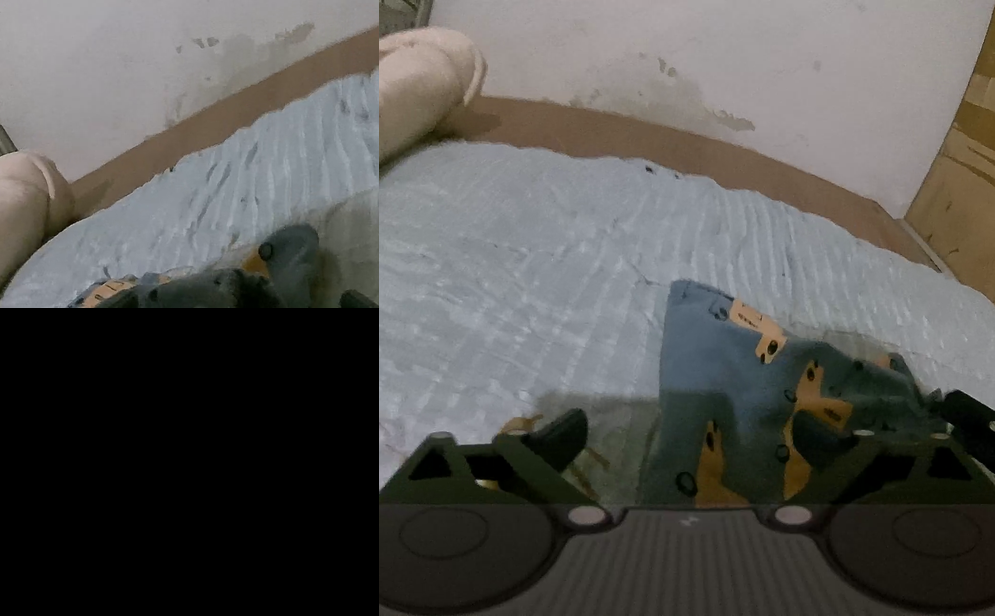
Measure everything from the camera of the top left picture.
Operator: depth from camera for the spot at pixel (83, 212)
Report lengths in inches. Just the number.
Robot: 43.4
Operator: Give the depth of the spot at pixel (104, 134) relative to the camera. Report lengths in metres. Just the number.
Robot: 1.679
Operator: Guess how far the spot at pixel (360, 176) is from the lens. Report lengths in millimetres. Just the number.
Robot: 263
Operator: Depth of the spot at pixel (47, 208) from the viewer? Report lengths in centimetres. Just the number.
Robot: 94.9
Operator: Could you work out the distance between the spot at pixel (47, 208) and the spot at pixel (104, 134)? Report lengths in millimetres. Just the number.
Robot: 763
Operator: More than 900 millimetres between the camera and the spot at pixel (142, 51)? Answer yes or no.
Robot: Yes
